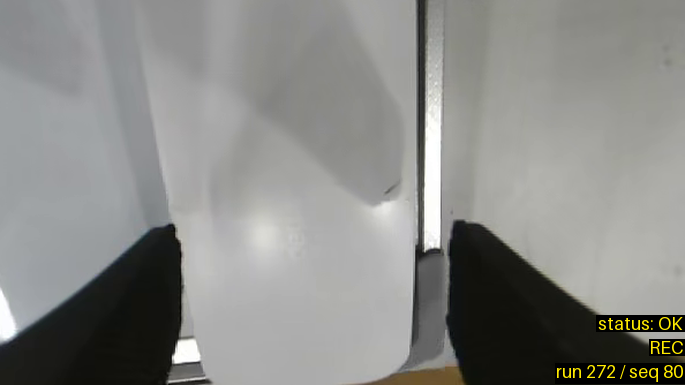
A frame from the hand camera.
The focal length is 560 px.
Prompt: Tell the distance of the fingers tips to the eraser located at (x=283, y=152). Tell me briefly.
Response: The eraser located at (x=283, y=152) is located 2.8 centimeters from the end effector's fingertips.

